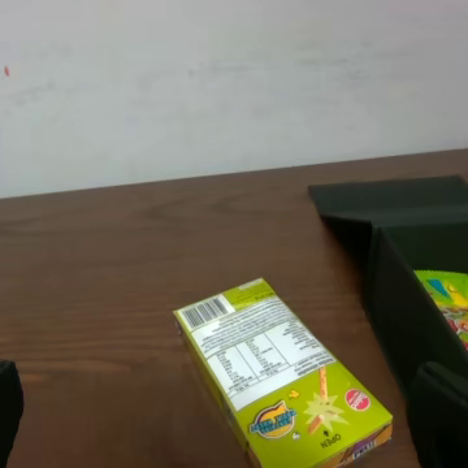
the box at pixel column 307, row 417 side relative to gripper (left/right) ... right
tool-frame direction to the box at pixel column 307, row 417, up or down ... down
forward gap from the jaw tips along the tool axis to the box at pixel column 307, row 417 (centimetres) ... 10
